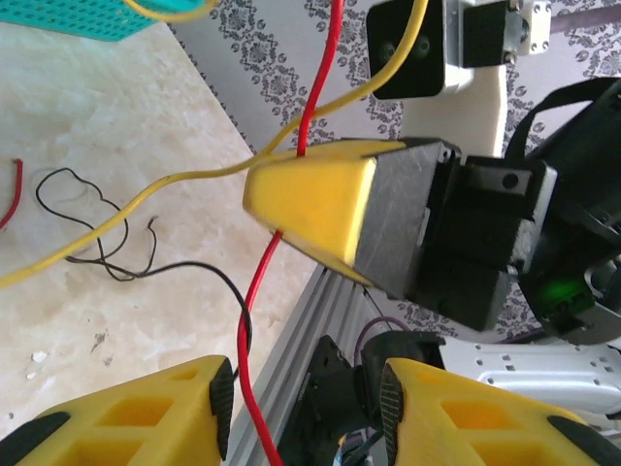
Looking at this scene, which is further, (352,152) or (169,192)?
(169,192)

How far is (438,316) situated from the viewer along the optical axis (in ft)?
2.28

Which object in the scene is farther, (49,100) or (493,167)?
(49,100)

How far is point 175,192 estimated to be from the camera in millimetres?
402

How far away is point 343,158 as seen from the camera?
4.70 inches

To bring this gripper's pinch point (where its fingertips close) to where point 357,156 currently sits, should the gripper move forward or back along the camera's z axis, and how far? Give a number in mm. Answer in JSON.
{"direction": "forward", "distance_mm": 27}

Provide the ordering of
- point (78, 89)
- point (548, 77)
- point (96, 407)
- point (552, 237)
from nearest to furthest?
point (96, 407) < point (552, 237) < point (78, 89) < point (548, 77)

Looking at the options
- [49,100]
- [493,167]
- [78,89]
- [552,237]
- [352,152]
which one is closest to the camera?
[352,152]

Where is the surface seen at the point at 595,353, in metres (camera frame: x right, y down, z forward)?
(0.291, 0.118, 0.377)

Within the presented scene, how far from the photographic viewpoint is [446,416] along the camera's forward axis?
0.211ft

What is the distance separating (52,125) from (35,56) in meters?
0.07

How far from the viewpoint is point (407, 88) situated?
16.6 centimetres

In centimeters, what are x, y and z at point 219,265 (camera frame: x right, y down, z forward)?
(-9.0, 3.1, 40.7)

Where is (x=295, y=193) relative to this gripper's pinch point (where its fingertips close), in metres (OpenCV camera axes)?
(-0.004, -0.048, 0.027)

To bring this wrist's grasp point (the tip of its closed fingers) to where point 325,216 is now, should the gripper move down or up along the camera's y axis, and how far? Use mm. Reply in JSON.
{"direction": "up", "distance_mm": 40}

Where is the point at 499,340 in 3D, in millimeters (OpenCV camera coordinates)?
(327, 174, 635)

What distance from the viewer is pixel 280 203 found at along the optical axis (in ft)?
0.40

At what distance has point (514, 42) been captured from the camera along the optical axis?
15.0 centimetres

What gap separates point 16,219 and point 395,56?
261mm

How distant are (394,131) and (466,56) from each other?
46.3 centimetres

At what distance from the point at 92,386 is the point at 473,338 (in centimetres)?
61.3

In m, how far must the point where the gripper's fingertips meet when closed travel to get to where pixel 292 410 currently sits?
0.34

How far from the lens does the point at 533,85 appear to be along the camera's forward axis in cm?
53.0

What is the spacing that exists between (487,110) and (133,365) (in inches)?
10.86

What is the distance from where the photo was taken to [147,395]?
0.07 metres

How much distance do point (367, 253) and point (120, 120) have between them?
1.150ft
